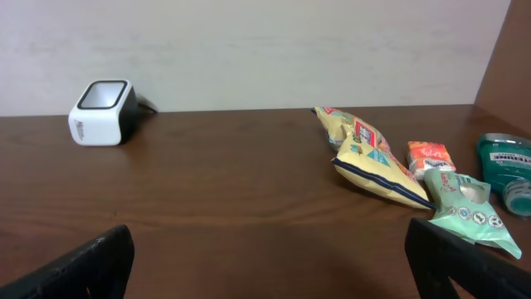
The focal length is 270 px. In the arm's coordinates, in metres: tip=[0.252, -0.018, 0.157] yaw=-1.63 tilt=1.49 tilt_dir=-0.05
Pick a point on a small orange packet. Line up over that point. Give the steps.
Small orange packet: at (430, 156)
Where the gripper would land: below the picture
Gap right in the picture ~ 0.239 m
Gap up in the picture ~ 0.275 m
Picture right, in the arm's axes = (cos(yaw), sin(yaw)) = (cos(-1.63), sin(-1.63)) = (-0.059, -0.998)
Picture up, in the arm's axes = (-sin(yaw), cos(yaw)) = (0.998, -0.059)
Move = gap right * picture right + gap up * picture up = 0.239 * (-0.059, -0.998) + 0.275 * (0.998, -0.059) = (0.260, -0.255) m
Target = tip + move = (0.252, -0.018) + (0.260, -0.255) = (0.512, -0.273) m
Distance to move = sqrt(0.260**2 + (-0.255)**2) = 0.364 m
Lined up before moving (within 0.02 m)? 0.364 >= 0.02, so no
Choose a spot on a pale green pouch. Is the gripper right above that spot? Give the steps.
Pale green pouch: at (466, 210)
Where the gripper would land: below the picture
Gap right in the picture ~ 0.219 m
Gap up in the picture ~ 0.160 m
Picture right, in the arm's axes = (cos(yaw), sin(yaw)) = (cos(-1.63), sin(-1.63)) = (-0.059, -0.998)
Picture up, in the arm's axes = (-sin(yaw), cos(yaw)) = (0.998, -0.059)
Move = gap right * picture right + gap up * picture up = 0.219 * (-0.059, -0.998) + 0.160 * (0.998, -0.059) = (0.147, -0.228) m
Target = tip + move = (0.252, -0.018) + (0.147, -0.228) = (0.399, -0.246) m
Distance to move = sqrt(0.147**2 + (-0.228)**2) = 0.271 m
Lined up (within 0.02 m)? 0.271 >= 0.02, so no
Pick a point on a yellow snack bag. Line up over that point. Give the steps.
Yellow snack bag: at (370, 158)
Where the gripper would land: below the picture
Gap right in the picture ~ 0.125 m
Gap up in the picture ~ 0.213 m
Picture right, in the arm's axes = (cos(yaw), sin(yaw)) = (cos(-1.63), sin(-1.63)) = (-0.059, -0.998)
Picture up, in the arm's axes = (-sin(yaw), cos(yaw)) = (0.998, -0.059)
Move = gap right * picture right + gap up * picture up = 0.125 * (-0.059, -0.998) + 0.213 * (0.998, -0.059) = (0.205, -0.137) m
Target = tip + move = (0.252, -0.018) + (0.205, -0.137) = (0.457, -0.155) m
Distance to move = sqrt(0.205**2 + (-0.137)**2) = 0.247 m
Lined up before moving (within 0.02 m)? 0.247 >= 0.02, so no
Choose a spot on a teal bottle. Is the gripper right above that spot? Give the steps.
Teal bottle: at (506, 173)
Where the gripper would land: below the picture
Gap right in the picture ~ 0.315 m
Gap up in the picture ~ 0.229 m
Picture right, in the arm's axes = (cos(yaw), sin(yaw)) = (cos(-1.63), sin(-1.63)) = (-0.059, -0.998)
Picture up, in the arm's axes = (-sin(yaw), cos(yaw)) = (0.998, -0.059)
Move = gap right * picture right + gap up * picture up = 0.315 * (-0.059, -0.998) + 0.229 * (0.998, -0.059) = (0.210, -0.328) m
Target = tip + move = (0.252, -0.018) + (0.210, -0.328) = (0.462, -0.346) m
Distance to move = sqrt(0.210**2 + (-0.328)**2) = 0.389 m
Lined up (within 0.02 m)? 0.389 >= 0.02, so no
